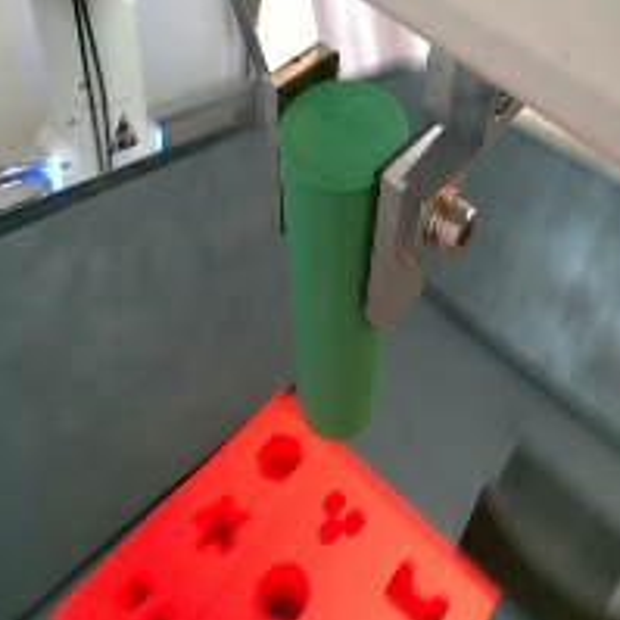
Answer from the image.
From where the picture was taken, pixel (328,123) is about 12.5 cm away.
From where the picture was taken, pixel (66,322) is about 40.3 cm away.
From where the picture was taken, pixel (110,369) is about 42.0 cm away.
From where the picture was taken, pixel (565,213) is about 60.4 cm away.
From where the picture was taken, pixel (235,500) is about 39.0 cm away.
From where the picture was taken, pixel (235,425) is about 48.7 cm away.
